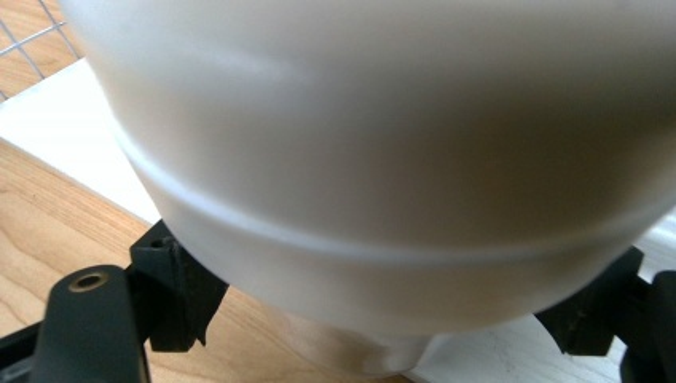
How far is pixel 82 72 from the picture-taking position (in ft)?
0.746

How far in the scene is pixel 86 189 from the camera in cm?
18.1

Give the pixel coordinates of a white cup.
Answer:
[383, 160]

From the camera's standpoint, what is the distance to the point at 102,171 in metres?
0.173

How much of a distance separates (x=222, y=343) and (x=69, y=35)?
0.978 ft

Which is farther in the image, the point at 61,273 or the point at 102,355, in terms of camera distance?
the point at 61,273

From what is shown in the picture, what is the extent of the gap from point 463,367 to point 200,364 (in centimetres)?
9.6

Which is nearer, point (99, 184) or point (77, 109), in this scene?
point (99, 184)

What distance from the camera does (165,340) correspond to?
0.245 ft

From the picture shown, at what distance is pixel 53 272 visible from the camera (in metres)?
0.156

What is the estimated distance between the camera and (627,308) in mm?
68

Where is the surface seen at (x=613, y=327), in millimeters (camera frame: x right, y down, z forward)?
(57, 28, 71)

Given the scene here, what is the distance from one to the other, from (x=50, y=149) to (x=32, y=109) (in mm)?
43

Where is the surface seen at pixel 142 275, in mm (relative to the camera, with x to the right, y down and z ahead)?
(-40, 17, 71)

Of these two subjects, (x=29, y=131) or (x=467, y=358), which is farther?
(x=29, y=131)

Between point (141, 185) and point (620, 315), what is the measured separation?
18.3 centimetres

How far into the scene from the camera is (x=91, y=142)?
0.186 meters

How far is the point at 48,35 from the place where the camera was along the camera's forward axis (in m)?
0.287
